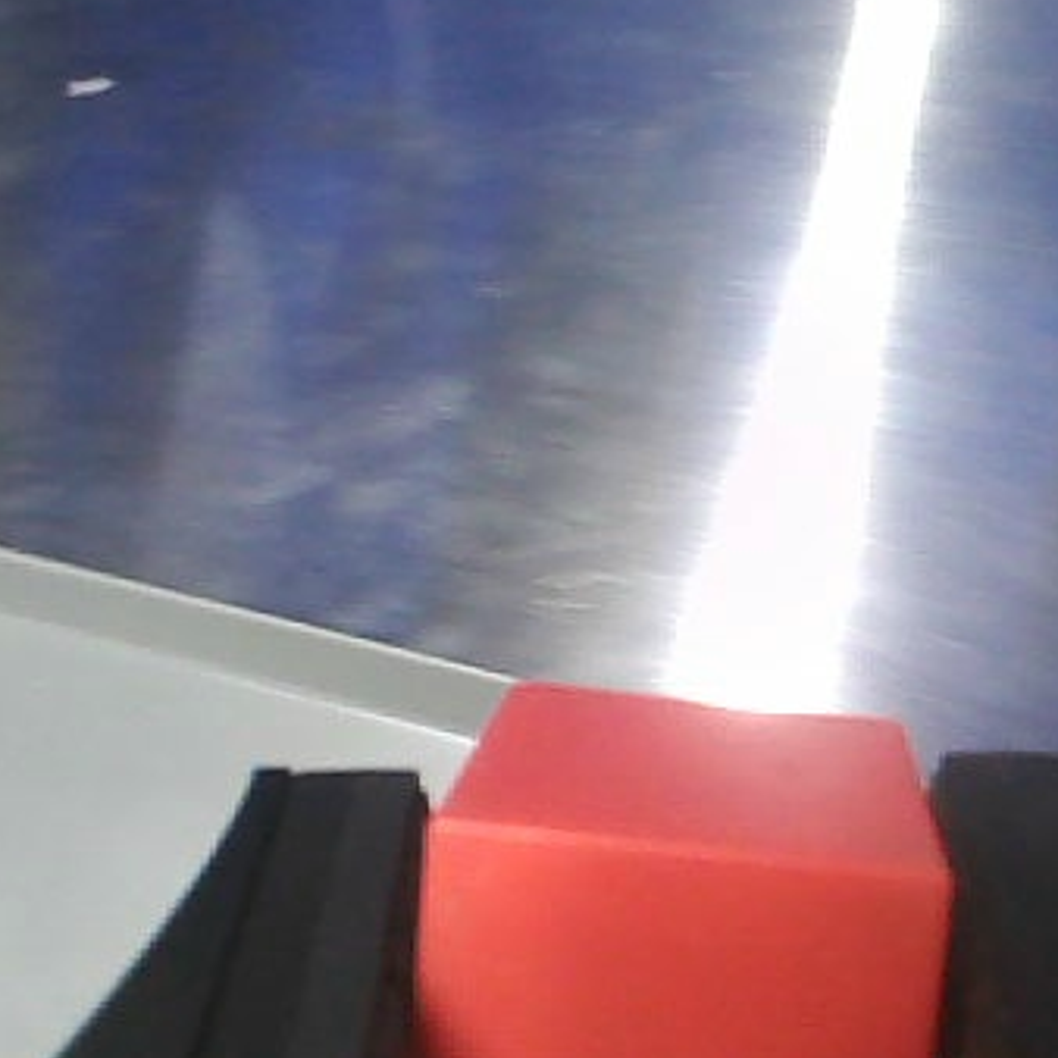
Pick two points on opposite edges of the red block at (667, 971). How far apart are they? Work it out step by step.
Real size ≈ 3.3 cm
Edges: (420, 967), (939, 977)
Apparent size = √((939 − 420)² + (977 − 967)²) = 519 px
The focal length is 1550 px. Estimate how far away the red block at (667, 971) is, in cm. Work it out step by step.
Distance from the camera = focal length × real size / apparent size = 1550 × 3.3 / 519 = 9.9 cm
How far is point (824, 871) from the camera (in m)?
0.097
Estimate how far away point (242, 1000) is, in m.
0.088
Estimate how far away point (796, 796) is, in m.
0.108
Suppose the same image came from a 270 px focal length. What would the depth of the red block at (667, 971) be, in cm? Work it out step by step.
Distance from the camera = focal length × real size / apparent size = 270 × 3.3 / 519 = 1.7 cm
